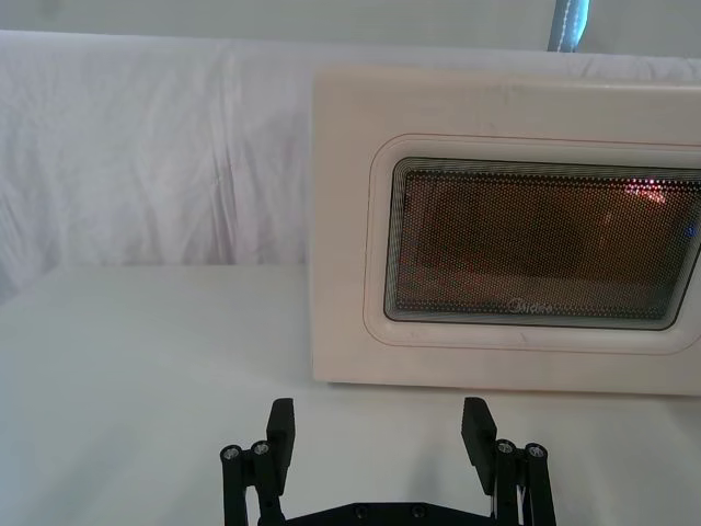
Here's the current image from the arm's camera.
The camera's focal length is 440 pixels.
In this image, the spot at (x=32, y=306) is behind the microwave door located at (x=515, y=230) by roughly 18.8 cm.
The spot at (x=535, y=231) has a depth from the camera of 32.1 cm.
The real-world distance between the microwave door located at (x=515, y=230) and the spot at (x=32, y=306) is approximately 53.8 cm.
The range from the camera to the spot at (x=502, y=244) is 32.5 cm.
